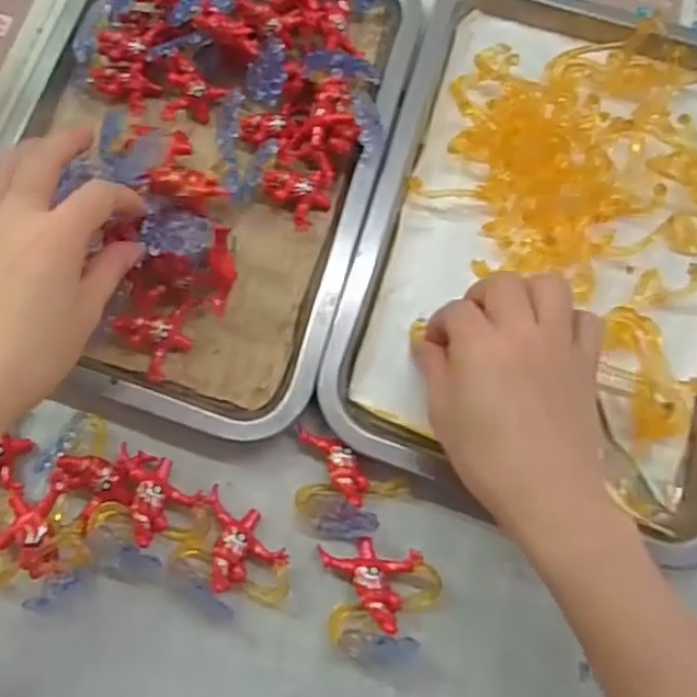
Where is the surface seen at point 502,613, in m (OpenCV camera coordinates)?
(0.069, 0.125, 0.369)

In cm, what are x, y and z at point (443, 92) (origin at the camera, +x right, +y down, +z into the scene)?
(5.6, -16.1, 42.7)

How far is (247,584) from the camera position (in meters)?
0.341

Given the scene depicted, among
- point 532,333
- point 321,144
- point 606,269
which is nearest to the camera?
point 532,333

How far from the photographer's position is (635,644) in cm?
29.5

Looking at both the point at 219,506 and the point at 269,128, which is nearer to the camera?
the point at 219,506

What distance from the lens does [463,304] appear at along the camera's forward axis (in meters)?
0.361

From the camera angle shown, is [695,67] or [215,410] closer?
[215,410]

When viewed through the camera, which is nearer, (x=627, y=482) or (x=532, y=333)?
(x=532, y=333)

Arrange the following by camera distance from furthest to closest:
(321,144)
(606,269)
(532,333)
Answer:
(606,269) > (321,144) > (532,333)

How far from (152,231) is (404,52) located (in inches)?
7.75

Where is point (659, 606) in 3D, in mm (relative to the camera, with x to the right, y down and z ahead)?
(112, 95, 300)

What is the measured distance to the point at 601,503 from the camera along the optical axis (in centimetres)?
31.6

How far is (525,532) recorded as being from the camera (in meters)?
0.310

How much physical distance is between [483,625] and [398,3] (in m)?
0.359

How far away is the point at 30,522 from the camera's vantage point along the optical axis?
314 millimetres

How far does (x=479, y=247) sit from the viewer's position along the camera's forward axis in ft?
1.340

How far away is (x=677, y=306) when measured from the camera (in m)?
0.429

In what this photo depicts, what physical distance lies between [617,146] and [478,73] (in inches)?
3.68

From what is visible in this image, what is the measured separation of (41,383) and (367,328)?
0.609 feet

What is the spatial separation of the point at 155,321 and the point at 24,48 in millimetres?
206

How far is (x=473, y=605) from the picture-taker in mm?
367

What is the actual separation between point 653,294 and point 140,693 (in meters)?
0.343
